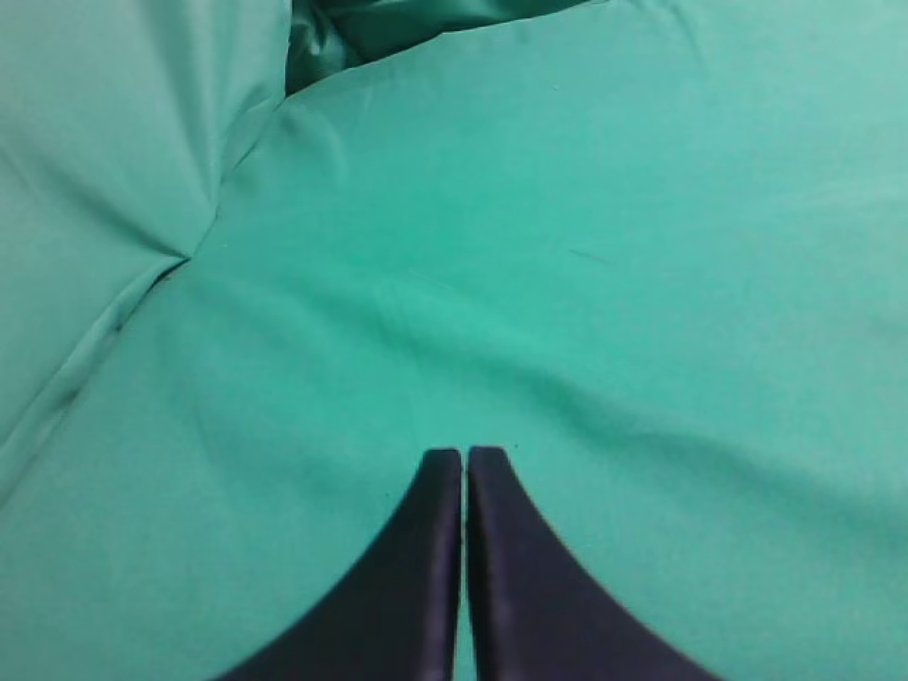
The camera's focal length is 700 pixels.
By how much should the gripper move forward to bring its tips level with the cloth at pixel <185, 254> in cm?
=> Something like 32.0 centimetres.
In order to align with the cloth at pixel <185, 254>, should the arm translate left or right?
=> Left for the cloth at pixel <185, 254>.
